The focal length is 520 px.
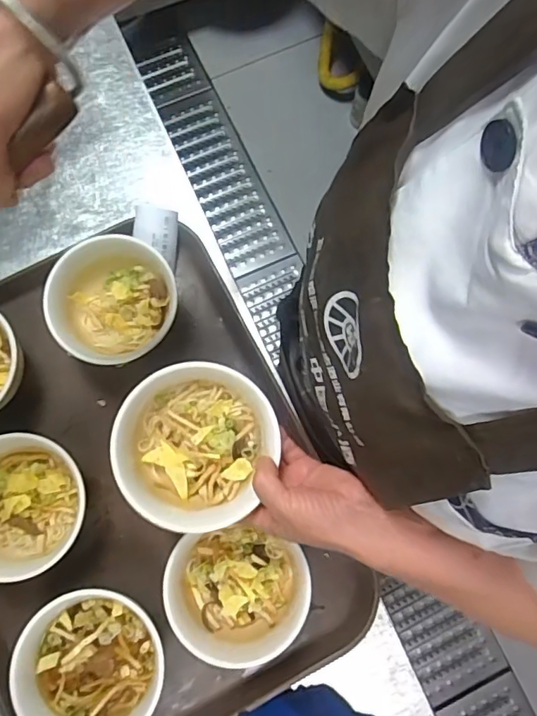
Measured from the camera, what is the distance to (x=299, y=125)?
163.7 centimetres

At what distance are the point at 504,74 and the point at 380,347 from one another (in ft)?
0.456

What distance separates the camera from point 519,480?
0.258 metres

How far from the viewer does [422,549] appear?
1.223 ft

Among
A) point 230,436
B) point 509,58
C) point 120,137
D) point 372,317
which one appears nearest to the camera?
point 509,58

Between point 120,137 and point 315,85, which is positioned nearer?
point 120,137

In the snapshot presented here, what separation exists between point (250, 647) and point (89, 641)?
0.485 ft

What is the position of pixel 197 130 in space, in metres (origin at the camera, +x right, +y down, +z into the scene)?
(-0.220, -0.708, 1.613)

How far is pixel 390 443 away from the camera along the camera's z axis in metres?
0.324

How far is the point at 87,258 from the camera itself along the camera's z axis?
52.5 centimetres

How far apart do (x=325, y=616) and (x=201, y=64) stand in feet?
5.276

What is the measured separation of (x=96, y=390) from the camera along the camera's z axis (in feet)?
1.872

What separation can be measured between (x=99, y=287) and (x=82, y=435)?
0.163 meters

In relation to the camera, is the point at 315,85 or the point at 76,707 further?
the point at 315,85

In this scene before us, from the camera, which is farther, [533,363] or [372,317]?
[372,317]

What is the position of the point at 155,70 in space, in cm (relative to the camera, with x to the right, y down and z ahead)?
(-35.4, -89.8, 162.5)

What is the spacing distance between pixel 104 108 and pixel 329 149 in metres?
1.098

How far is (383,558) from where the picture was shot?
1.223ft

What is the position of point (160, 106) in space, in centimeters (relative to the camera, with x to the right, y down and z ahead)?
(-33.3, -77.6, 159.9)

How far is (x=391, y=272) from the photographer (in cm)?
27.2

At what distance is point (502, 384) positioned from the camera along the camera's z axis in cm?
24.6

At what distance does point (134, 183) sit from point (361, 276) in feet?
1.427

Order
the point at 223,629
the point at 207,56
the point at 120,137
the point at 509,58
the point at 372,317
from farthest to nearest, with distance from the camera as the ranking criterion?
the point at 207,56
the point at 120,137
the point at 223,629
the point at 372,317
the point at 509,58
